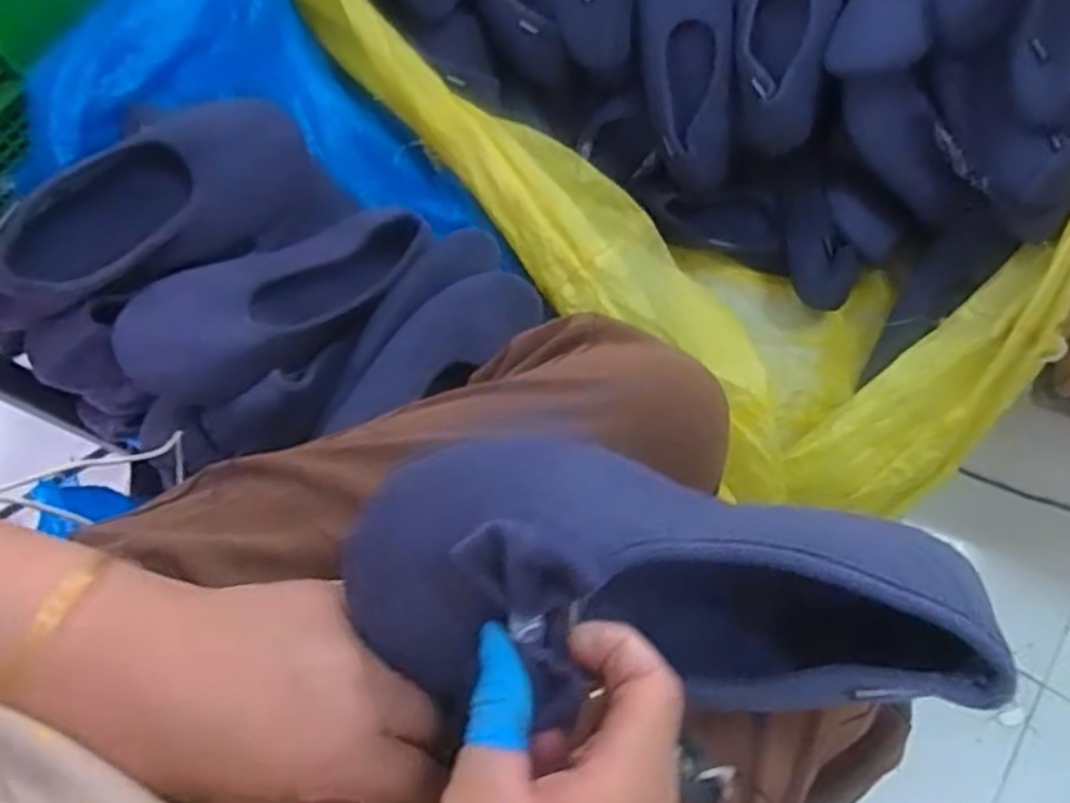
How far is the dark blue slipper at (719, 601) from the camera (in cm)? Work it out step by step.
Opposite edges: (342, 593), (969, 563)
Actual size parallel to the image plane ≈ 23.1 cm
Size in pixels = √((969 − 342)² + (593 − 563)²) = 628 px
Focal length ≈ 790 px
Distance from the camera = focal length × actual size / size in pixels = 790 × 23.1 / 628 = 29.1 cm
